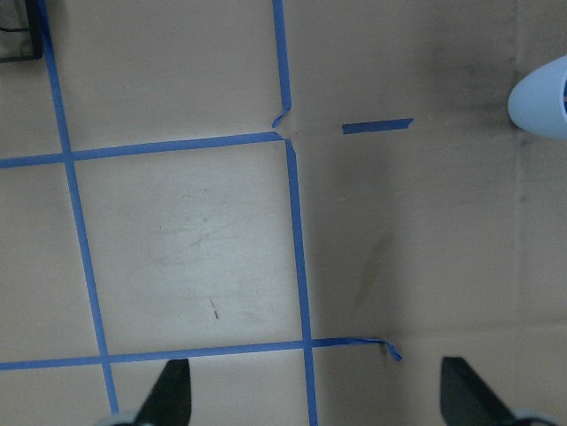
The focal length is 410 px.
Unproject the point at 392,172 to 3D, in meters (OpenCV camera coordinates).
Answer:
(0.113, -0.043, 0.439)

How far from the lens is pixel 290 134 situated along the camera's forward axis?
1.426 ft

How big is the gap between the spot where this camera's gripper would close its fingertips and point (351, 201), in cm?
30.0

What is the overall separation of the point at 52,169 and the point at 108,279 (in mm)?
136

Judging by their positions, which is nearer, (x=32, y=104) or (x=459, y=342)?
(x=32, y=104)

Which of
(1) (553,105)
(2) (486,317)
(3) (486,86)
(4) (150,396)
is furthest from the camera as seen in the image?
(2) (486,317)

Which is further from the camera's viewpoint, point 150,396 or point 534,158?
point 534,158

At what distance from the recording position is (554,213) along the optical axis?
17.46 inches

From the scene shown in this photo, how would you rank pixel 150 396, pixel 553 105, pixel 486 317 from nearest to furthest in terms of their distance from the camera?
pixel 150 396 < pixel 553 105 < pixel 486 317

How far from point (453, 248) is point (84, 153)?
415 mm

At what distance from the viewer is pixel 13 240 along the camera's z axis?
1.515ft

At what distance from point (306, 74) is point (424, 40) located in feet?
0.407

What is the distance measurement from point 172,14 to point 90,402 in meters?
0.457

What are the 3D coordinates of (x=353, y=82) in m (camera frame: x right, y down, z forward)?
(0.069, -0.134, 0.423)

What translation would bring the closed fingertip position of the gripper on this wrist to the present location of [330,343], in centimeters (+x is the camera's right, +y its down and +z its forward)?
(3.8, 9.5, 31.7)

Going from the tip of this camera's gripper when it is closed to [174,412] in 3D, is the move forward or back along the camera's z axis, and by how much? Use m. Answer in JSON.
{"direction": "back", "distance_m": 0.035}

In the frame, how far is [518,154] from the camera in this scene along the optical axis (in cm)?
43.3

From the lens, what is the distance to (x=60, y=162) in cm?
44.5

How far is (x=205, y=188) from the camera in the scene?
44.7cm

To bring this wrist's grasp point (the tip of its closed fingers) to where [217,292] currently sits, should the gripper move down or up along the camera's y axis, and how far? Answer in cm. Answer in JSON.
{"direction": "down", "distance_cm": 3.3}

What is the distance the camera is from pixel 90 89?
0.430 meters

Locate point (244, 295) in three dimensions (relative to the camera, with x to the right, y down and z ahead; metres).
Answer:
(-0.048, 0.094, 0.469)

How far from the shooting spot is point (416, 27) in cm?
41.2

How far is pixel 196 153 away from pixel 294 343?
9.56 inches

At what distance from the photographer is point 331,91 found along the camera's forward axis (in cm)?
42.6

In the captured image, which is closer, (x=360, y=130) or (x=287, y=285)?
(x=360, y=130)

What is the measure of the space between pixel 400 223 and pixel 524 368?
0.232 metres
